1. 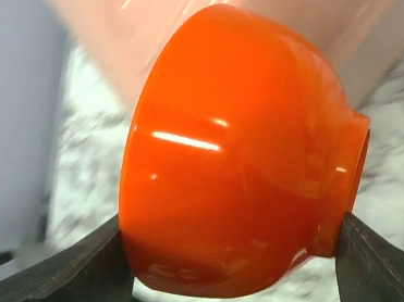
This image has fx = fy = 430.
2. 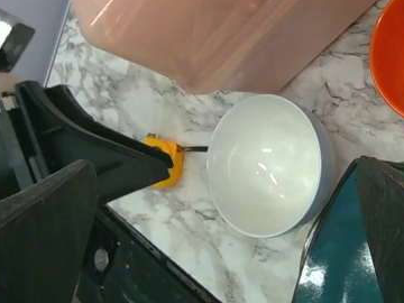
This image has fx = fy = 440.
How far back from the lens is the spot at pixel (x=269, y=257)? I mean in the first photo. ~122 millimeters.
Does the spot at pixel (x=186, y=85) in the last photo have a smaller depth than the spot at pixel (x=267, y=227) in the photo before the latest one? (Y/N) N.
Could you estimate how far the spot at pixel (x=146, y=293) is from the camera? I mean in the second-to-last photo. ~565 millimeters.
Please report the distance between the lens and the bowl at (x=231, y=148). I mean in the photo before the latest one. ~112 millimeters.
